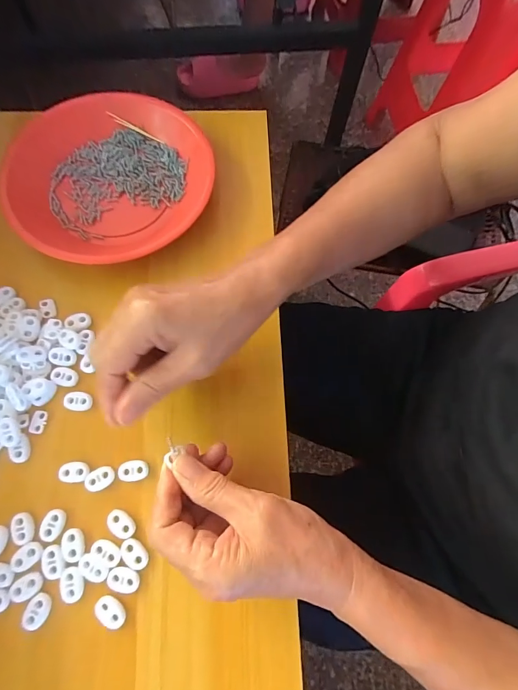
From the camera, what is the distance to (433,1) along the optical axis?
884 mm

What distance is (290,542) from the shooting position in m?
0.211

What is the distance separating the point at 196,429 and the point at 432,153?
11.16 inches

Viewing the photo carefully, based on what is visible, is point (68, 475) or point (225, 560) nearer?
point (225, 560)

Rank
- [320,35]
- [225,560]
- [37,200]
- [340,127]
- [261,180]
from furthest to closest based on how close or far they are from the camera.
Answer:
[340,127] > [320,35] > [261,180] > [37,200] > [225,560]

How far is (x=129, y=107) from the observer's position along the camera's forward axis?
1.288 ft

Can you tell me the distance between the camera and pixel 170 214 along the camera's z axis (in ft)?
1.205

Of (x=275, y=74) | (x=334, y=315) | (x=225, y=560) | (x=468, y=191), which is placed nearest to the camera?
(x=225, y=560)

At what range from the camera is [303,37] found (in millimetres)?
563

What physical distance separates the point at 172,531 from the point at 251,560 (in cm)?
4.9

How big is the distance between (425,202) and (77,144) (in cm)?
34.6

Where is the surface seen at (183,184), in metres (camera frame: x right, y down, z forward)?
(-0.076, -0.159, 0.380)

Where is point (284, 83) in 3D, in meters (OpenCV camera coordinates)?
(0.078, -0.806, 1.208)

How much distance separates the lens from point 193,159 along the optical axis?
1.230 ft

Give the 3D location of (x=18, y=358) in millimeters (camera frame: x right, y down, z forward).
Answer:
(-195, 11, 298)

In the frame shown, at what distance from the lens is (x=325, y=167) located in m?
0.637

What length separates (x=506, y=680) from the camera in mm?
202

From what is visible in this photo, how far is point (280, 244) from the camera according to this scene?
0.269 meters

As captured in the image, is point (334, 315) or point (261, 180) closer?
point (261, 180)

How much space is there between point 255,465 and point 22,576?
183 millimetres

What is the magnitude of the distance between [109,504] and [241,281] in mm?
194

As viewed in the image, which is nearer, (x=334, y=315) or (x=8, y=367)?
(x=8, y=367)

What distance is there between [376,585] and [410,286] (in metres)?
0.332
